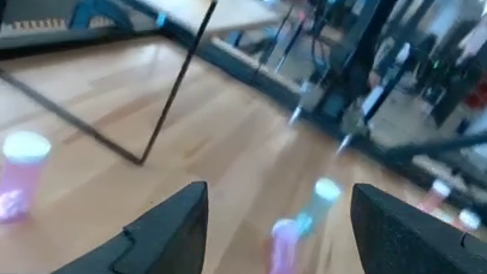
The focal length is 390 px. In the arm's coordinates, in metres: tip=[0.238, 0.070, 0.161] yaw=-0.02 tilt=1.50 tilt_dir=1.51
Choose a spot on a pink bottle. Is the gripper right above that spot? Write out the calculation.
Pink bottle: pixel (21, 174)
Spot straight below the gripper: below the picture
Offset right in the picture ~ -0.113 m
Offset up in the picture ~ 0.125 m
Picture right, in the arm's axes = (cos(yaw), sin(yaw)) = (cos(-0.02), sin(-0.02)) = (1.000, -0.020)
Picture up, in the arm's axes = (-sin(yaw), cos(yaw)) = (0.020, 1.000)
Move = offset right * picture right + offset up * picture up = -0.113 * (1.000, -0.020) + 0.125 * (0.020, 1.000) = (-0.111, 0.127) m
New position = tip + move = (0.238, 0.070) + (-0.111, 0.127) = (0.127, 0.197) m
Distance to move = sqrt((-0.111)**2 + 0.127**2) = 0.169 m
Lined up (within 0.02 m)? 0.169 >= 0.02, so no
